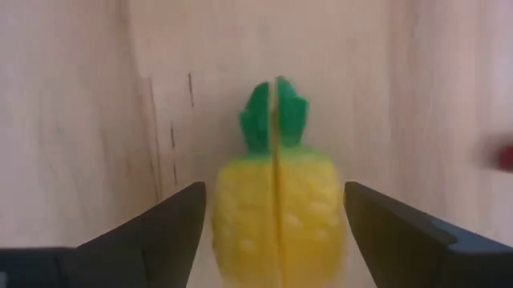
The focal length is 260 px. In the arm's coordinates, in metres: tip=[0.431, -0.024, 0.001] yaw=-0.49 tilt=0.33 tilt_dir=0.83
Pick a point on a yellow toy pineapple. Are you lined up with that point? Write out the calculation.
Yellow toy pineapple: at (278, 222)
Where the gripper would land: (279, 189)
Offset right in the image ~ -0.005 m
Offset up in the image ~ -0.004 m
Image right, in the arm's axes = (cos(yaw), sin(yaw)) = (cos(-0.49), sin(-0.49)) = (0.882, -0.471)
Image up, in the arm's axes = (-sin(yaw), cos(yaw)) = (0.471, 0.882)
Move = offset right * image right + offset up * image up = -0.005 * (0.882, -0.471) + (-0.004) * (0.471, 0.882) = (-0.006, -0.001) m
New position = tip + move = (0.431, -0.024) + (-0.006, -0.001) = (0.425, -0.025) m
Length of the move = sqrt((-0.006)**2 + (-0.001)**2) = 0.006 m
Lined up (within 0.02 m)? 0.006 < 0.02, so yes
